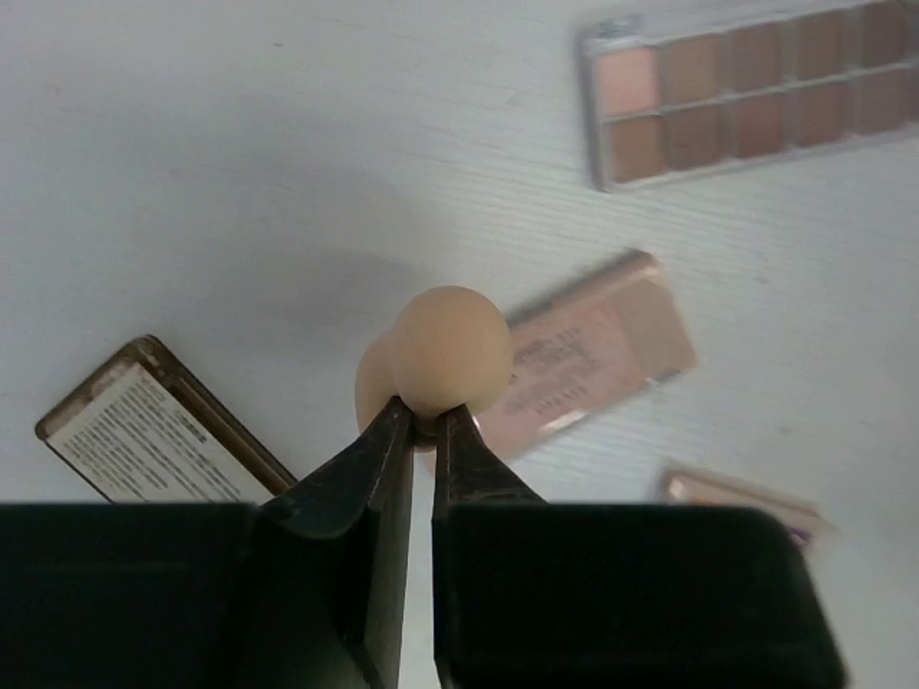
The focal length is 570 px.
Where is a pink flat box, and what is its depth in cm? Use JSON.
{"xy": [596, 352], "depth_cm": 20.0}
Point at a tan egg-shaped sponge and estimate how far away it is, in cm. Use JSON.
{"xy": [450, 345], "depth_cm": 13.4}
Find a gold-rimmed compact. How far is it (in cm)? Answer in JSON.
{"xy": [158, 424], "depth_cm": 19.6}
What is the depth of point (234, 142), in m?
0.184
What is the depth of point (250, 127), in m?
0.183
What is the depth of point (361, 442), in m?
0.109
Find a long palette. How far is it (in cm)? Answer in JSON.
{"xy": [748, 86], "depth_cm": 18.5}
